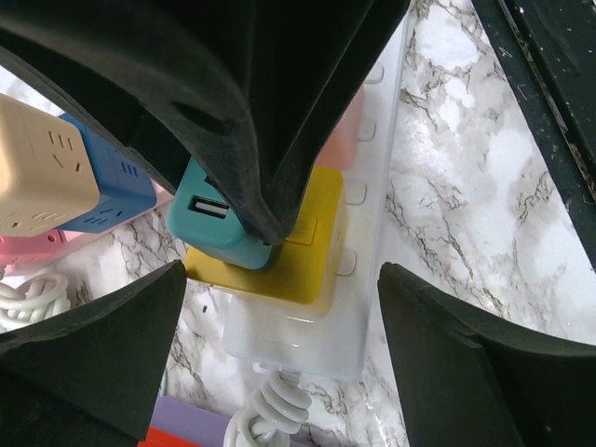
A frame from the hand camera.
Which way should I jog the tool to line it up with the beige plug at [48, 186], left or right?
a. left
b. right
a.
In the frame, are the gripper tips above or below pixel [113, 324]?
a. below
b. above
b.
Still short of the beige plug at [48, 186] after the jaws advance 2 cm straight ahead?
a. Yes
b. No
a.
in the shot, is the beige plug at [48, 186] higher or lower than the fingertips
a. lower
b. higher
b.
